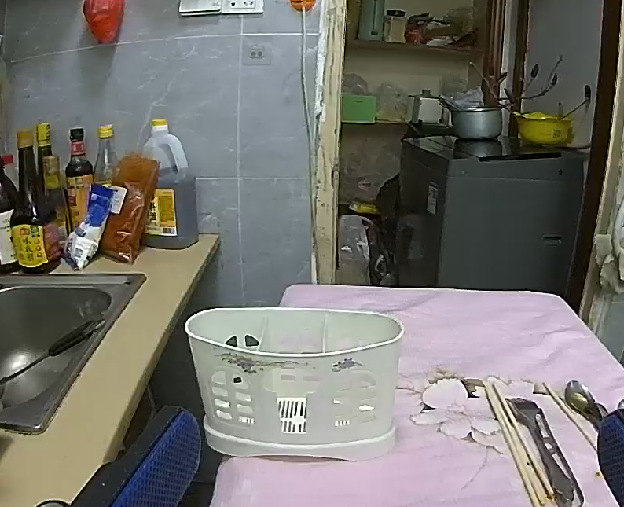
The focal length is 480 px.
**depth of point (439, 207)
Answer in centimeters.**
141.1 centimeters

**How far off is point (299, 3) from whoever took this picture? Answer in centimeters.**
85.6 centimeters

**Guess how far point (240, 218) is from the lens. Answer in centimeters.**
101.5 centimeters

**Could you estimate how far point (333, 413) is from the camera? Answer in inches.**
15.7 inches

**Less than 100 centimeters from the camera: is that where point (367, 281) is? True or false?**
False

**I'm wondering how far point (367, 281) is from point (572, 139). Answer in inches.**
39.4 inches

